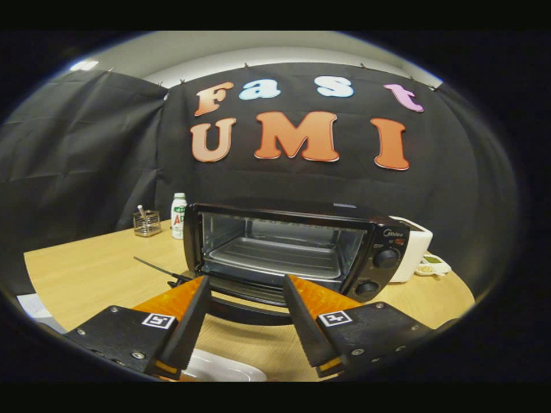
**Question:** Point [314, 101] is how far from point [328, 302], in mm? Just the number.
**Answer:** 828

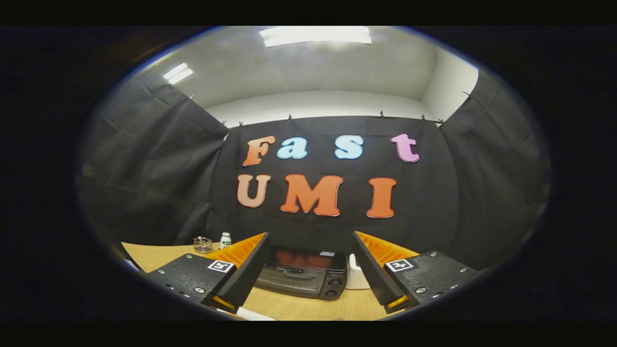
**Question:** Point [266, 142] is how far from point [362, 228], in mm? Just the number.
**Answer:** 901

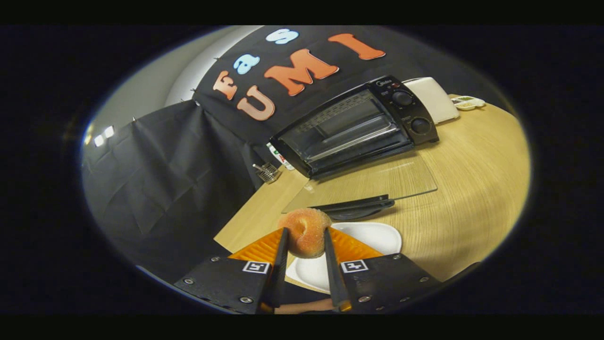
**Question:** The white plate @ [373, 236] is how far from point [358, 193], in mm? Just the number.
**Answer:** 117

